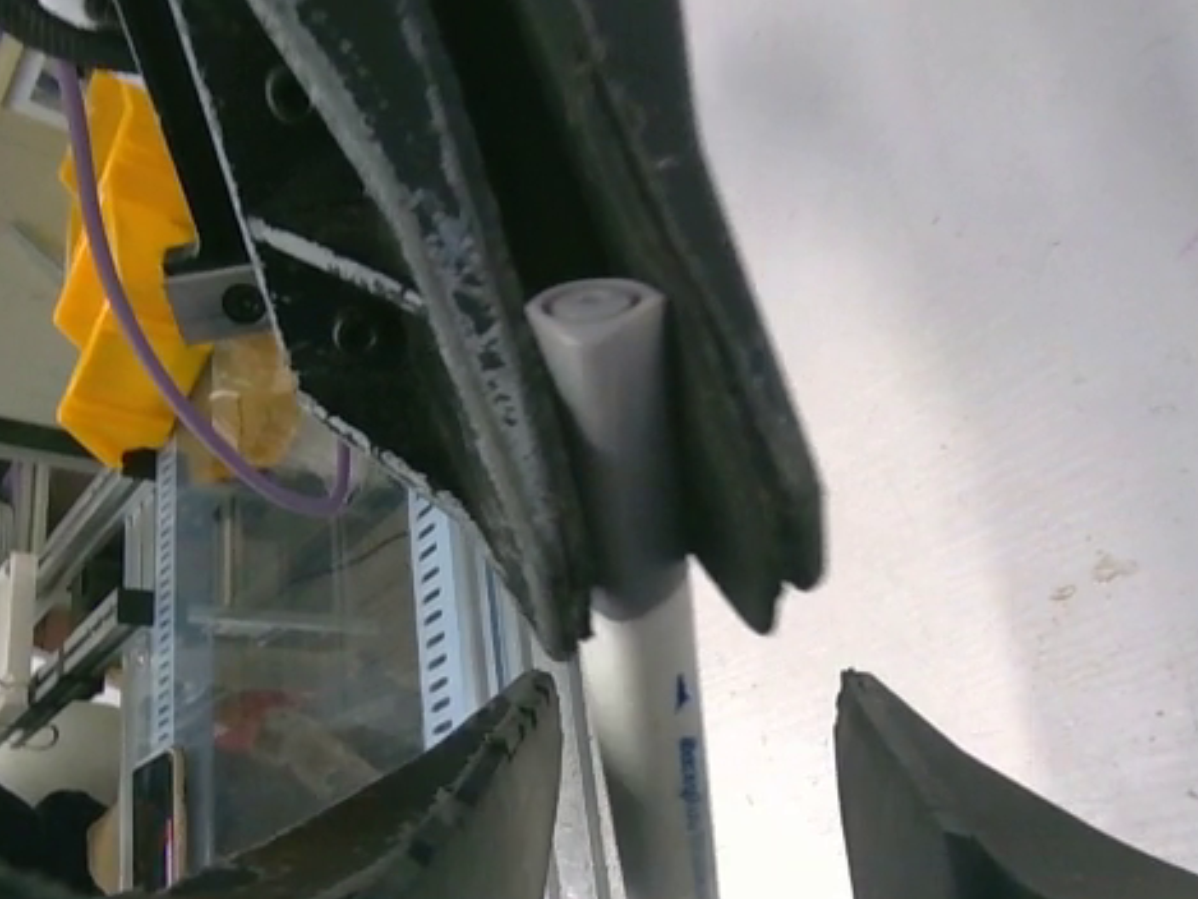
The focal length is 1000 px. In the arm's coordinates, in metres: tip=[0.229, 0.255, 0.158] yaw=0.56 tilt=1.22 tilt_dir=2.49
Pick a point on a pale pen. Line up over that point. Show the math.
Pale pen: at (650, 698)
Spot straight below the gripper: (1092, 723)
Error right in the picture ≈ 0.028 m (as if seen from straight overhead; perspective puts the point's pixel left of the landing spot)
Error up in the picture ≈ -0.004 m
Picture right, in the arm's axes = (cos(yaw), sin(yaw)) = (cos(0.56), sin(0.56)) = (0.847, 0.531)
Picture up, in the arm's axes = (-sin(yaw), cos(yaw)) = (-0.531, 0.847)
Move = error right * picture right + error up * picture up = 0.028 * (0.847, 0.531) + (-0.004) * (-0.531, 0.847) = (0.026, 0.011) m
Goal = tip + move = (0.229, 0.255) + (0.026, 0.011) = (0.255, 0.266) m
Length of the move = sqrt(0.026^2 + 0.011^2) = 0.028 m
Lined up before the move (within 0.02 m)? 0.028 >= 0.02, so no
